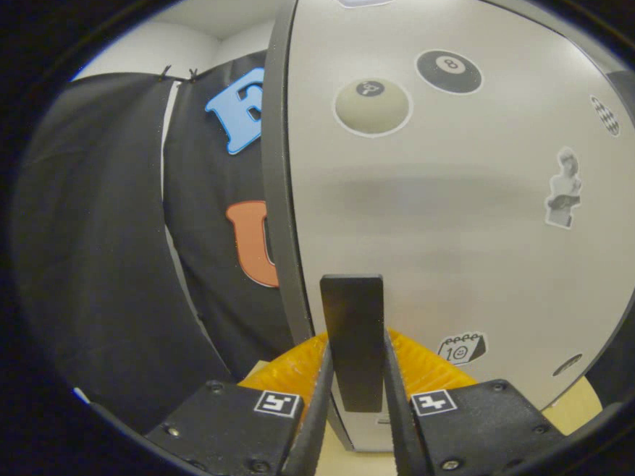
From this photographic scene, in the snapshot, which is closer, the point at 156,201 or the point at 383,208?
the point at 383,208

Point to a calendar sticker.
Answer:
[463, 349]

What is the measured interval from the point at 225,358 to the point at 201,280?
1.287ft

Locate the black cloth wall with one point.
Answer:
[98,252]

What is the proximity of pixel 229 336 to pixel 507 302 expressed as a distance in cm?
87.6

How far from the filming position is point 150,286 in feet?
2.155

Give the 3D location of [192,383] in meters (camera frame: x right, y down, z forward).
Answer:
(-0.539, 0.649, 0.680)

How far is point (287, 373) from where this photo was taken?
0.083 m

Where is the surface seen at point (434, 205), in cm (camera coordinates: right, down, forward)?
(7.0, -2.4, 12.9)

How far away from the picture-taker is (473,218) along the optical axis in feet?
0.406

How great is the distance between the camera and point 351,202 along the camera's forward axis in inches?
5.63

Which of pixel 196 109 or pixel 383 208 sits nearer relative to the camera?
pixel 383 208

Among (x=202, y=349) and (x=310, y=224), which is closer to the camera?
(x=310, y=224)

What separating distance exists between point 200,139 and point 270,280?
624 mm

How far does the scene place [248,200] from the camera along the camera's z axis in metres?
0.697

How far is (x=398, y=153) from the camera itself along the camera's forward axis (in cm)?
12.9

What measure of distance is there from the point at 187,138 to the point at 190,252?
0.488 meters

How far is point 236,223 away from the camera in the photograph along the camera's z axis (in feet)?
2.312

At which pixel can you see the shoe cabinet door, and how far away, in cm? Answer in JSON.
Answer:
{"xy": [461, 216], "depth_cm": 12.6}

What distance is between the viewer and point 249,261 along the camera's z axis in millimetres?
703
